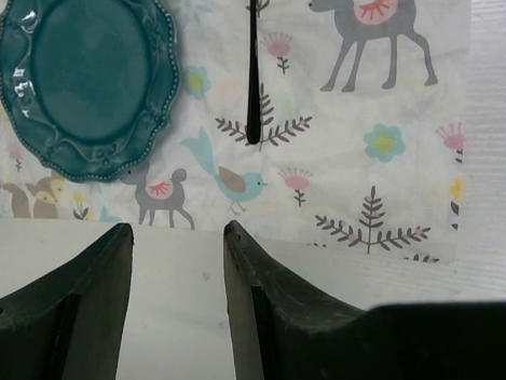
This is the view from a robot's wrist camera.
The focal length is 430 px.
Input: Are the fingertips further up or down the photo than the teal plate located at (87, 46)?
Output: down
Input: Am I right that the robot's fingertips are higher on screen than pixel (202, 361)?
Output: yes
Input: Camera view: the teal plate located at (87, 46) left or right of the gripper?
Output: left
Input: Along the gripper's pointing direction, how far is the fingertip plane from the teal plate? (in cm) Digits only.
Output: 25.2
